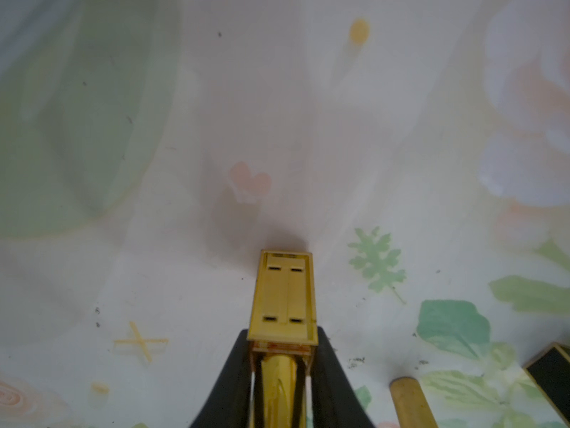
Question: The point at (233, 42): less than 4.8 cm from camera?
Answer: No.

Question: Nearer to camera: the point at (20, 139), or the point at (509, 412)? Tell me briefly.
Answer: The point at (20, 139) is nearer the lens.

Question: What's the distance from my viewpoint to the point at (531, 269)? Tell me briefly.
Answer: 11.0 cm.

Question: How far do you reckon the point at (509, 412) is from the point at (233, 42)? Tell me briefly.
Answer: Approximately 24.8 cm.

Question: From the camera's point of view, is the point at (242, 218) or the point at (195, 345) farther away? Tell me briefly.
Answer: The farther one is the point at (195, 345).

